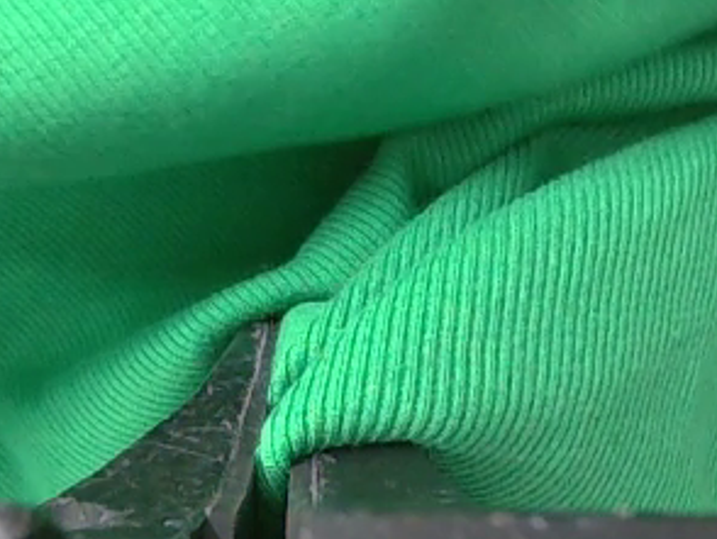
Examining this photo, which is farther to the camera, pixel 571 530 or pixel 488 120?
pixel 488 120

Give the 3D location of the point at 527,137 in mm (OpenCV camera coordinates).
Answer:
(21, -16, 119)

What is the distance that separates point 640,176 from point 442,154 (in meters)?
0.025

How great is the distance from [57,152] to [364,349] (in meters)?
0.043

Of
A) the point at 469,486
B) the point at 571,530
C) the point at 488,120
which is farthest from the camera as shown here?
the point at 488,120

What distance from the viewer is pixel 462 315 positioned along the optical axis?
0.325ft

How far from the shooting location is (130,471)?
0.284 ft

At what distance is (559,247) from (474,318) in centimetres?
1.3

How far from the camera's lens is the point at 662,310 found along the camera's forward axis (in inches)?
4.25

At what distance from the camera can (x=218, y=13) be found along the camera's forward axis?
0.104 m

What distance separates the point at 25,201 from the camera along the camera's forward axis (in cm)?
12.8

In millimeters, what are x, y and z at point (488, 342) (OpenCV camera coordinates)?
(13, 7, 98)

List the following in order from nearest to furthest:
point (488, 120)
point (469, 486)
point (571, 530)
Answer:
point (571, 530) → point (469, 486) → point (488, 120)

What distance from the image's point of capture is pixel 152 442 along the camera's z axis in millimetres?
94

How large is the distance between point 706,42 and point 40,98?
0.260 feet

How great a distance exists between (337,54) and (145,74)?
21 mm

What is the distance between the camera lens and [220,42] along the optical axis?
0.104 m

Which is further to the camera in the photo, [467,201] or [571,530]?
[467,201]

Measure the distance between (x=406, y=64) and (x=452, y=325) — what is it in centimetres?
3.0

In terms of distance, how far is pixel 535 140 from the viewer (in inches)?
4.68

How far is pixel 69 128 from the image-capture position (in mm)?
107

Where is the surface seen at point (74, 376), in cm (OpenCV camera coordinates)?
(-4.2, 1.6, 14.0)
